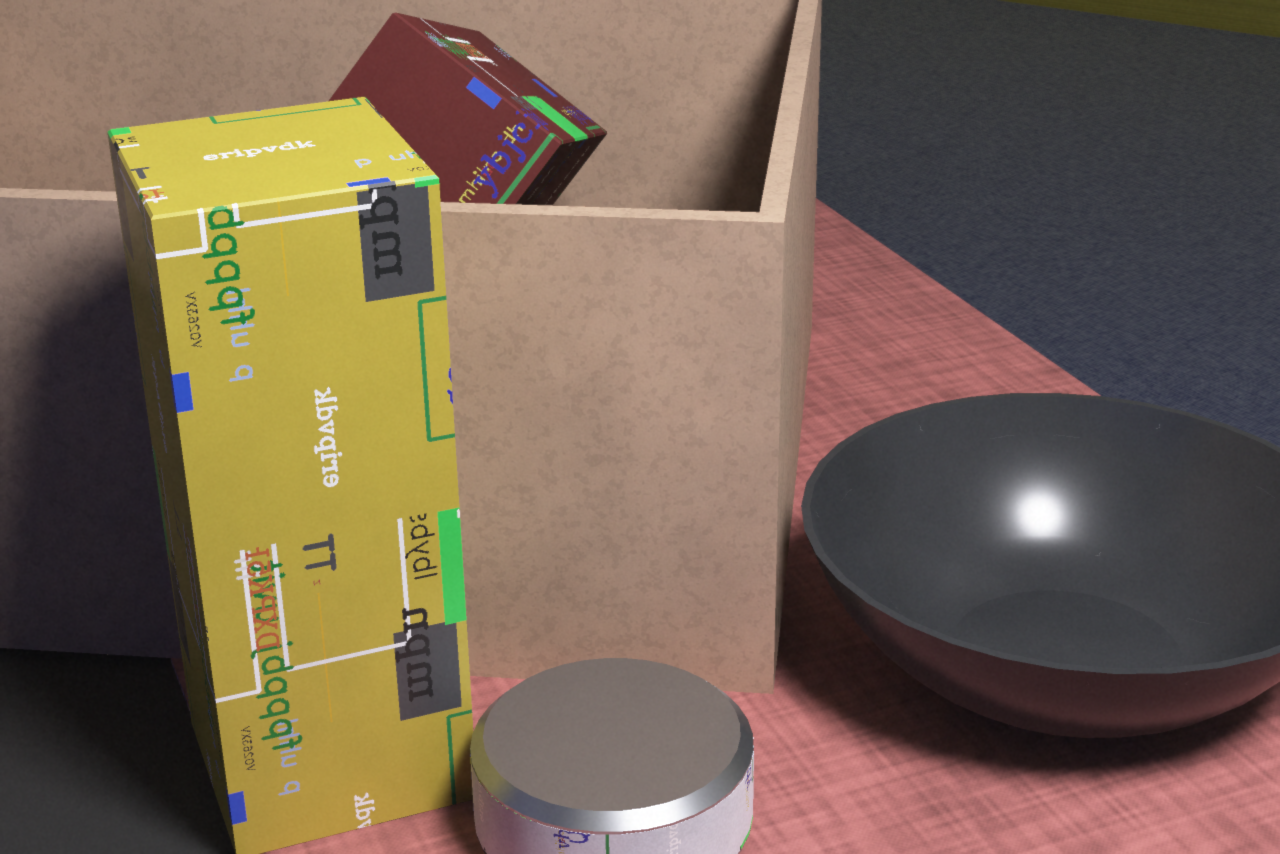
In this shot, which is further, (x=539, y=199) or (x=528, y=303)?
(x=539, y=199)

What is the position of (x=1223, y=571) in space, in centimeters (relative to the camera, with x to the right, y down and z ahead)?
(20.6, 5.1, 69.3)

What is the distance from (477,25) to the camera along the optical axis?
0.871 metres

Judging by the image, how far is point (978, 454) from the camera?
730mm

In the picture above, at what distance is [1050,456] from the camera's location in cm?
73.2

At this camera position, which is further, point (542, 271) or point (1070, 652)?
point (1070, 652)

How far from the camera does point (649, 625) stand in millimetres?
656

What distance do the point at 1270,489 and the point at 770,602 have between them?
0.188m

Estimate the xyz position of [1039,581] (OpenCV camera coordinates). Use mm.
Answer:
(146, 56, 715)

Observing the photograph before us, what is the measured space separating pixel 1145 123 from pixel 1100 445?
2.604m

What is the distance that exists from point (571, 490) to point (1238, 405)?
5.915 feet

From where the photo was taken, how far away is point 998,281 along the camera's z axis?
103.30 inches

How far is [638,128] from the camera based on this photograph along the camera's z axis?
2.900 ft

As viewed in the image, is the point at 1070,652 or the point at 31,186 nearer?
the point at 1070,652

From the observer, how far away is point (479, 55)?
2.387 feet

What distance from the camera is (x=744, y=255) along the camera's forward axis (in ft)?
1.940

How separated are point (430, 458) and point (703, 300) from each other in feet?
0.336
